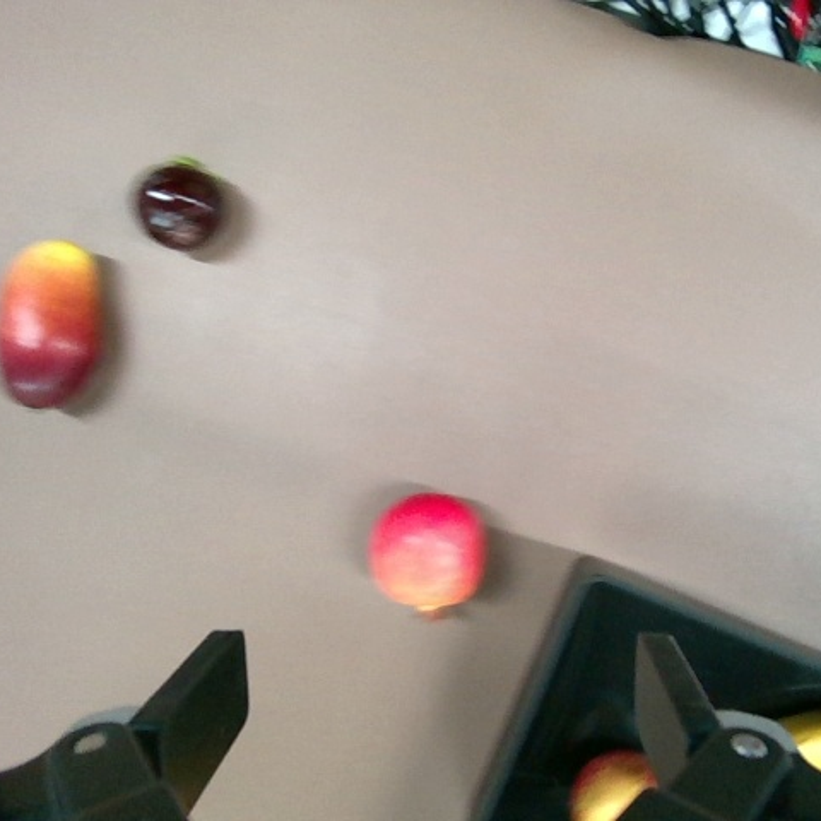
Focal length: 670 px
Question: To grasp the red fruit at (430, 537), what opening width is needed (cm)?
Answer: 7.6 cm.

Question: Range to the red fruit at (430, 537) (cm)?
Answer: 42.5 cm.

